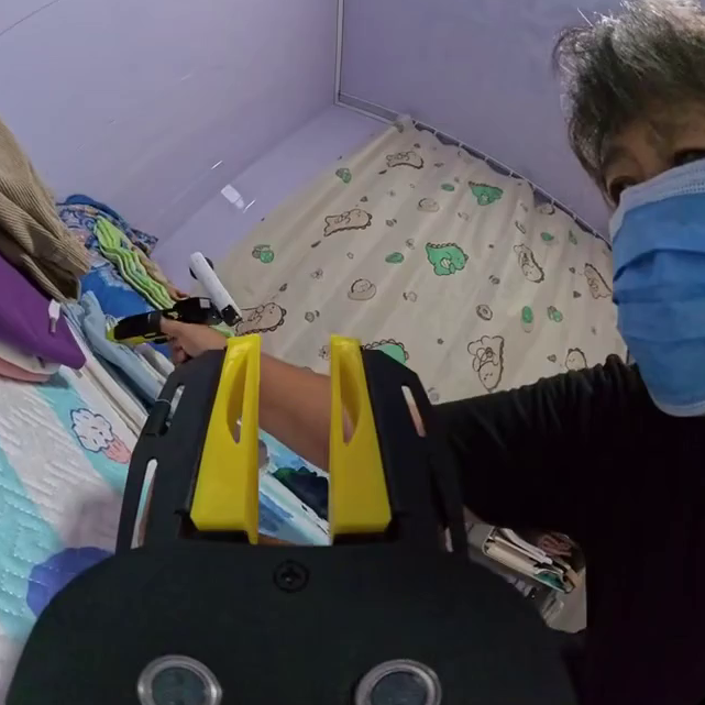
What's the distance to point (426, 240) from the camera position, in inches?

74.5 in

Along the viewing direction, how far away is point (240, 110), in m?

1.693 m

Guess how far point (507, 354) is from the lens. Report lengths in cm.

172.9 cm

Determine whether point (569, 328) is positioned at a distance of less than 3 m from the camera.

yes

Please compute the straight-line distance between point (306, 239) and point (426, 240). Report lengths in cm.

76.4 cm

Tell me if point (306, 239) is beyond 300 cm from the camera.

no

